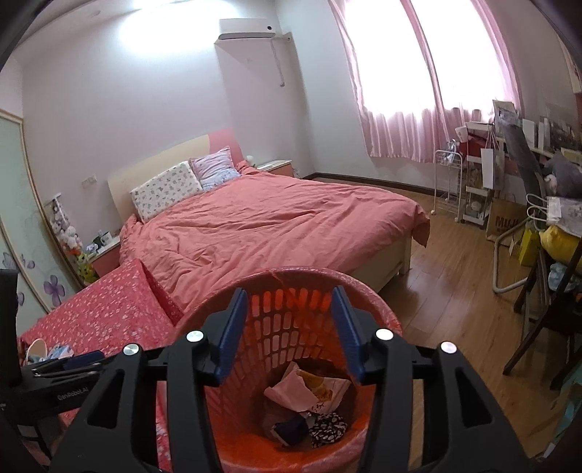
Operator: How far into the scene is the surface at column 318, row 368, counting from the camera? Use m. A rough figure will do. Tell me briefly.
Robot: About 0.4 m from the camera.
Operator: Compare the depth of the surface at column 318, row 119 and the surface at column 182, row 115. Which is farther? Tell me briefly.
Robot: That would be the surface at column 318, row 119.
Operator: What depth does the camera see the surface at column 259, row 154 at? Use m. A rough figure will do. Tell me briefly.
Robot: Roughly 2.6 m from the viewpoint.
